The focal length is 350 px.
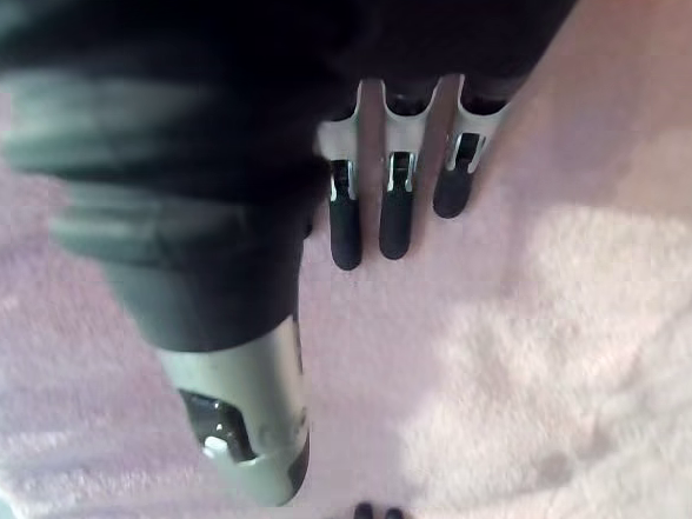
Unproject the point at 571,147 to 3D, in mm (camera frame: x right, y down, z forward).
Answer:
(86, -43, 139)

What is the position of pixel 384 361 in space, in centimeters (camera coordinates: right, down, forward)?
(1.9, 5.0, 17.2)

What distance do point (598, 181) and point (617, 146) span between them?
0.014 metres

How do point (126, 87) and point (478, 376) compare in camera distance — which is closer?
point (126, 87)

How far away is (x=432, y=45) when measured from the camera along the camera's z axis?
0.076m

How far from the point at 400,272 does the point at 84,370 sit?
15.1 centimetres

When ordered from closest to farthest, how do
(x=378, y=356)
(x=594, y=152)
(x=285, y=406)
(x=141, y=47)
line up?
1. (x=141, y=47)
2. (x=285, y=406)
3. (x=594, y=152)
4. (x=378, y=356)

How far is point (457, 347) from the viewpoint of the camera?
17.3 cm

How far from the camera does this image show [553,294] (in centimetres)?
16.2

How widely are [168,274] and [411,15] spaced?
62mm

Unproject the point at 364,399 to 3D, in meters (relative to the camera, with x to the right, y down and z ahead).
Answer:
(0.009, 0.071, 0.178)

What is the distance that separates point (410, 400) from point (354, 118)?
137 millimetres

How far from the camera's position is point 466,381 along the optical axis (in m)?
0.177

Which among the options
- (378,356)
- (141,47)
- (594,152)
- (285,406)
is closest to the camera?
(141,47)

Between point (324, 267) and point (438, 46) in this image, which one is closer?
point (438, 46)

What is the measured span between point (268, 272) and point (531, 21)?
0.070 meters

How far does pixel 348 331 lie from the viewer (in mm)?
166

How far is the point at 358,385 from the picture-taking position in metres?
0.175

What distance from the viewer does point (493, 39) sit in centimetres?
7.4

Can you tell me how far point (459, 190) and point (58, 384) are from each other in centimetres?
19.5

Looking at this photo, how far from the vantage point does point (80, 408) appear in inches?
6.37

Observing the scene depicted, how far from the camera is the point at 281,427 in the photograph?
7.6 centimetres

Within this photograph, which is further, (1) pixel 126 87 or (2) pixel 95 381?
(2) pixel 95 381
